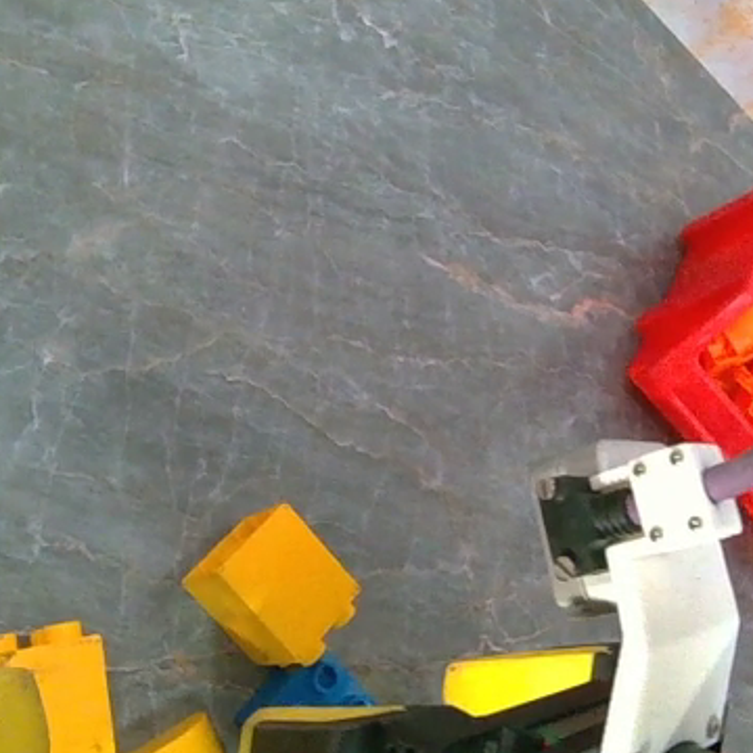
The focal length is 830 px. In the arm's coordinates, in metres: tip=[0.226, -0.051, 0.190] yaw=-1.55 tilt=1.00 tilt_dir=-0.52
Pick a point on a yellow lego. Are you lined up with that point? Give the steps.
Yellow lego: pixel (270, 586)
Going straight down, the gripper lands at: (75, 709)
Offset right in the picture ≈ 0.052 m
Offset up in the picture ≈ 0.035 m
Picture right, in the arm's axes = (cos(yaw), sin(yaw)) = (cos(-1.55), sin(-1.55)) = (0.021, -1.000)
Picture up, in the arm's axes = (-sin(yaw), cos(yaw)) = (1.000, 0.021)
Move = offset right * picture right + offset up * picture up = 0.052 * (0.021, -1.000) + 0.035 * (1.000, 0.021) = (0.036, -0.051) m
Target = tip + move = (0.226, -0.051) + (0.036, -0.051) = (0.262, -0.102) m
Length of the move = sqrt(0.036^2 + (-0.051)^2) = 0.062 m
Lined up (within 0.02 m)? 0.062 >= 0.02, so no
